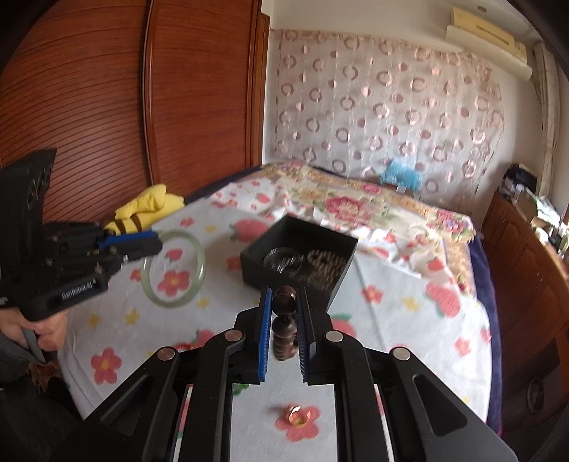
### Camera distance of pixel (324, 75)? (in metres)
Around 1.622 metres

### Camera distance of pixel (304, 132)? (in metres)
Around 2.044 metres

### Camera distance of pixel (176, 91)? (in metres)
Around 0.732 metres

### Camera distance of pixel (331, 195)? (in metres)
Around 1.239 metres

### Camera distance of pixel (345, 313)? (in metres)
Around 0.276 metres

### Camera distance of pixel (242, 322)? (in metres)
Around 0.089 metres

